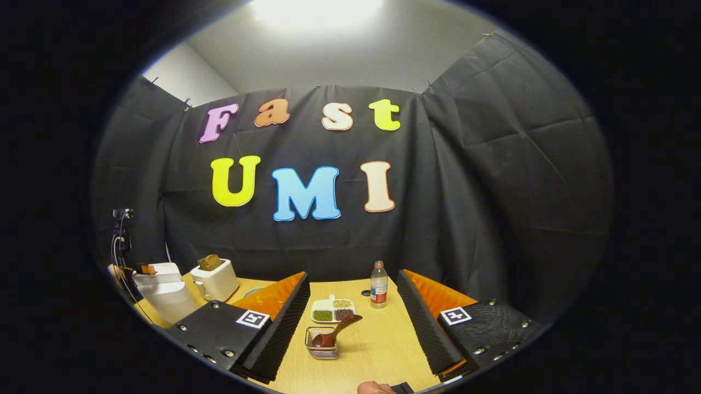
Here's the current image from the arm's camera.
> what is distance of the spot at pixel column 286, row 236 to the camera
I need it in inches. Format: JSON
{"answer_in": 32.7}
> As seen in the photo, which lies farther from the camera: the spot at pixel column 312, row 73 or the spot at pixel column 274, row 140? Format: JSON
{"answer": "spot at pixel column 312, row 73"}
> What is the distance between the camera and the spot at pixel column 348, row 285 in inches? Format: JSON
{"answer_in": 27.9}
